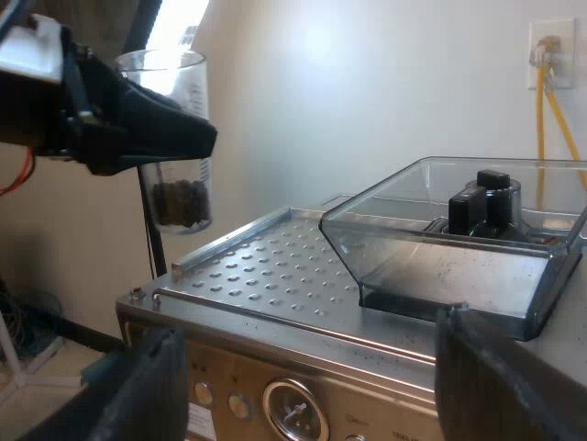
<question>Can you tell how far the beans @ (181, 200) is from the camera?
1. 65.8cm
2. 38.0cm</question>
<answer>2. 38.0cm</answer>
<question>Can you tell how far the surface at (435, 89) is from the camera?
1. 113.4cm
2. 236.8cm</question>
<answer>1. 113.4cm</answer>
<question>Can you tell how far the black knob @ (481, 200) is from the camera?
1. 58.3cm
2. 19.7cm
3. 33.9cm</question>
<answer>3. 33.9cm</answer>
